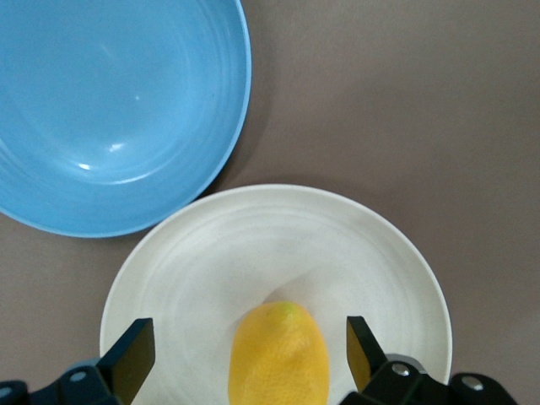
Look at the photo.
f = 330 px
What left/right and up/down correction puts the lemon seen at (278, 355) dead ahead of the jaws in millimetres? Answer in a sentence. Move 15 mm to the right and 24 mm down.
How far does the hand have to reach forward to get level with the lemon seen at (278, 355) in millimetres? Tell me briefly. 10 mm along the approach axis.
